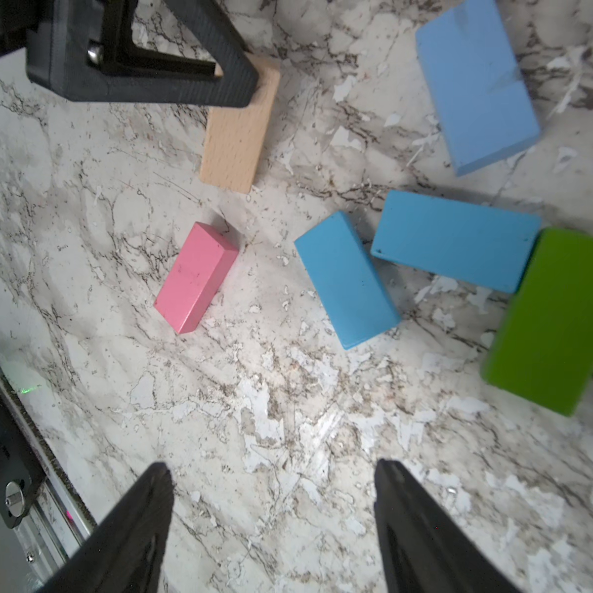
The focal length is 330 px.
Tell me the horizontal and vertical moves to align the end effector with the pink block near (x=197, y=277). left: 43 millimetres; up: 7 millimetres
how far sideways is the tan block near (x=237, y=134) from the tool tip left: 15 millimetres
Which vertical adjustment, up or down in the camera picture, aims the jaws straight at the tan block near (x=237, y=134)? up
